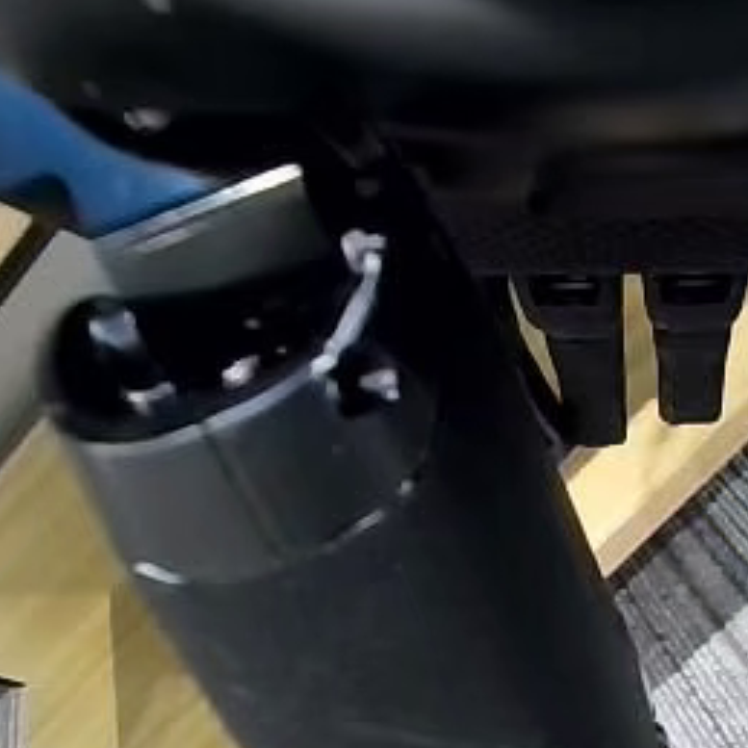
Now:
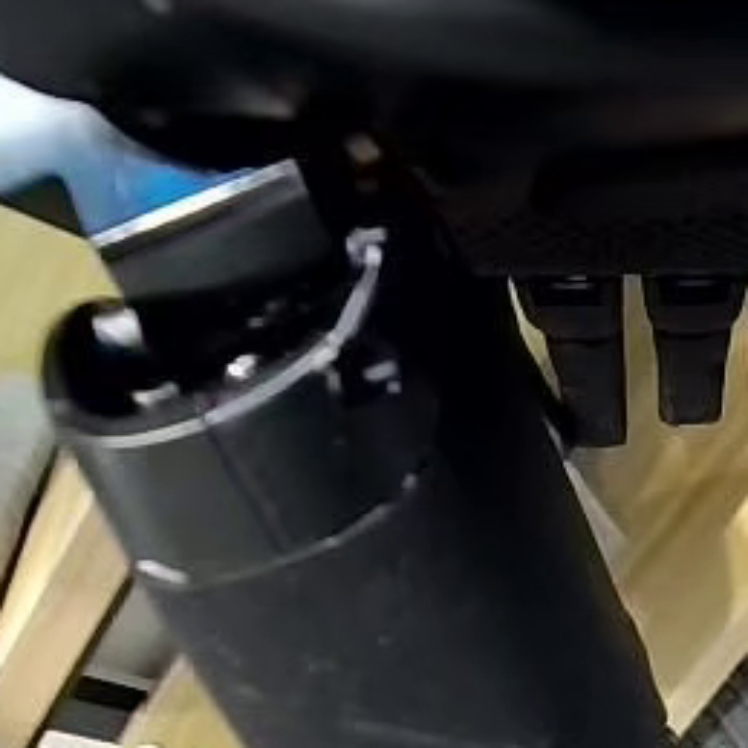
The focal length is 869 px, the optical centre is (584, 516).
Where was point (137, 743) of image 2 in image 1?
out of view
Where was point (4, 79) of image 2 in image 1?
on the gripper
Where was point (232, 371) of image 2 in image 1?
on the gripper
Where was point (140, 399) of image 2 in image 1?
on the gripper
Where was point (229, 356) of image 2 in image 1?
on the gripper
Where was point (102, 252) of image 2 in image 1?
on the gripper
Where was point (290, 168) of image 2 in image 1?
on the gripper
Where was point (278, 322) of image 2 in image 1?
on the gripper
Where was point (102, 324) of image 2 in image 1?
on the gripper
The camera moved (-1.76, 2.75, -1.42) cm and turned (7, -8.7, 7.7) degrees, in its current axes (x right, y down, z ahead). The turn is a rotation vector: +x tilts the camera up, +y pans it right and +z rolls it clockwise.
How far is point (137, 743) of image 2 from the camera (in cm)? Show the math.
Match in image 1: out of view, so can't triangulate
Depth ≈ 53.0 cm
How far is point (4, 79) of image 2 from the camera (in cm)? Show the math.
Match in image 1: it moves with the camera, so can't triangulate
Depth ≈ 5.4 cm
